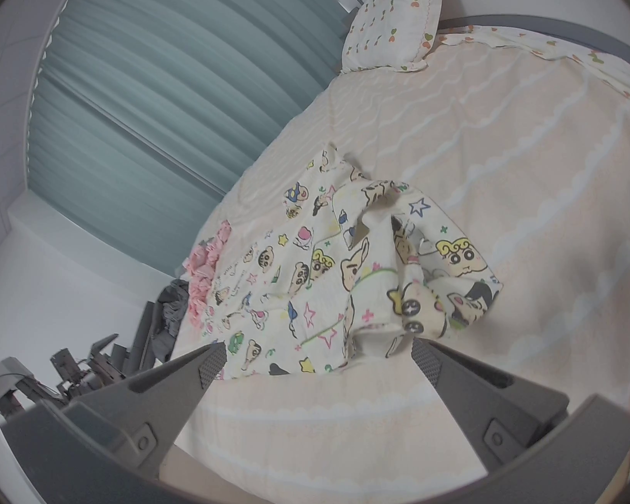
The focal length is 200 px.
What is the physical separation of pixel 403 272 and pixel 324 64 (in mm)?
1584

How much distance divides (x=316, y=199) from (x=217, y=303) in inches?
14.30

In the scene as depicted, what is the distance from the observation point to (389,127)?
1.019ft

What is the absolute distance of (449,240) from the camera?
164 millimetres

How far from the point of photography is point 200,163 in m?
1.40

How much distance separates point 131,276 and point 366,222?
2.88m

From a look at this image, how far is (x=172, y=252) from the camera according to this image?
6.503 ft

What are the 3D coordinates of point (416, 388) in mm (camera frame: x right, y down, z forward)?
(82, 111, 132)

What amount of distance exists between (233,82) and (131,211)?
1560 mm

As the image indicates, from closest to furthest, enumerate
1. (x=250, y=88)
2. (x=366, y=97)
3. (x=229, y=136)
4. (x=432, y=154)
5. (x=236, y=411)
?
(x=432, y=154), (x=236, y=411), (x=366, y=97), (x=250, y=88), (x=229, y=136)

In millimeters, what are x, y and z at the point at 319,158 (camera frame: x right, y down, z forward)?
(8, -171, 345)

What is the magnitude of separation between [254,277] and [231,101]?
4.536ft

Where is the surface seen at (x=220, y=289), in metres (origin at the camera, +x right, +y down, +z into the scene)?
(-0.248, 0.100, 0.493)

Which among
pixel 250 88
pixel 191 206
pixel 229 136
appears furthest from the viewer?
pixel 191 206

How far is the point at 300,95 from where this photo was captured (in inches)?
45.54

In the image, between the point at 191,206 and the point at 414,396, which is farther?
the point at 191,206

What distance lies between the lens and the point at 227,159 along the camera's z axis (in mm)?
1413

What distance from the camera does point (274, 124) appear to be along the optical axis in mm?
1280

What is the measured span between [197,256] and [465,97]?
2.844 feet

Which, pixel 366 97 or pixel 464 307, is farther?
pixel 366 97

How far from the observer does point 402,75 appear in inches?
15.00

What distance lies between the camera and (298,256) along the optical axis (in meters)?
0.32

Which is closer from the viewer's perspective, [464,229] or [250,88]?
[464,229]
